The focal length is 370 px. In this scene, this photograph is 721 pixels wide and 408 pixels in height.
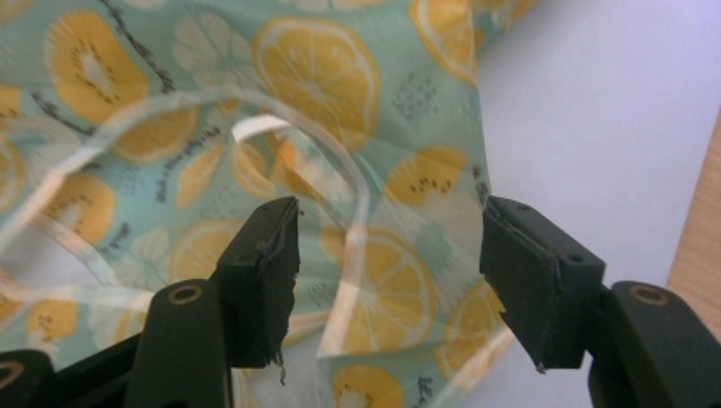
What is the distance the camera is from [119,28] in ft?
0.47

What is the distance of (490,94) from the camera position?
20.5 centimetres

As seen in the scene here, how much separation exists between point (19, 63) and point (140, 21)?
0.06 metres

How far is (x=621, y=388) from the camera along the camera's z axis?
0.06m

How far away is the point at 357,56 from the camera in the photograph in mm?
126

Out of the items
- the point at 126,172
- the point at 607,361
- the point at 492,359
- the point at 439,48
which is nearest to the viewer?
the point at 607,361

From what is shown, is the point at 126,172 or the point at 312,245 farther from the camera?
the point at 126,172

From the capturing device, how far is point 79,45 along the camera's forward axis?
0.15 metres

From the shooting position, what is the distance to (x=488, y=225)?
95 millimetres

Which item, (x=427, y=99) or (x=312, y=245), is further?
(x=312, y=245)

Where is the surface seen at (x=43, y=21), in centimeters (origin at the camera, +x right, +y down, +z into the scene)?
(-12.6, -7.3, 14.7)

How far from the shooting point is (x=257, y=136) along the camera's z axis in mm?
151

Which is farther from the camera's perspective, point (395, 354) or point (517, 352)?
point (517, 352)

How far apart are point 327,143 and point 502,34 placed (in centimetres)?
14.4

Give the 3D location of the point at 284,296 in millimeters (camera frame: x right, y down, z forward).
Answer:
(-16, 20, 79)

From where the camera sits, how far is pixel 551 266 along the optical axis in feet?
0.23

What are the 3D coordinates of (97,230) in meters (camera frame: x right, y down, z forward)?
(-0.124, 0.013, 0.173)

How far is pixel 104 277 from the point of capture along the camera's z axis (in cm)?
16.5

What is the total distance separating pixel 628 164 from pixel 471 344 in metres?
0.13

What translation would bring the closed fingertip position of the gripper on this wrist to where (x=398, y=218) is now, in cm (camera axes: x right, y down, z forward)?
(0.5, -0.1, 1.9)

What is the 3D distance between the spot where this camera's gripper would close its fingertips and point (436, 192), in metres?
0.03

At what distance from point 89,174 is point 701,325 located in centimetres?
21.8

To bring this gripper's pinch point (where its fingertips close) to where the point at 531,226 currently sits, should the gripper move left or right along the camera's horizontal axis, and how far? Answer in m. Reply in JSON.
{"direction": "right", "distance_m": 0.030}

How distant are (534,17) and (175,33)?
0.20 m

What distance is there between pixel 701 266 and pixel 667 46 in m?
0.13

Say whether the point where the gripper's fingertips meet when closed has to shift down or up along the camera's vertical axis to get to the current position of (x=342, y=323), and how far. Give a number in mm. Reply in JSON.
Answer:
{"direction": "down", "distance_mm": 37}

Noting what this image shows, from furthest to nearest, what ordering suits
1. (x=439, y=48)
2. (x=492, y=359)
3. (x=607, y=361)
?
(x=492, y=359) → (x=439, y=48) → (x=607, y=361)
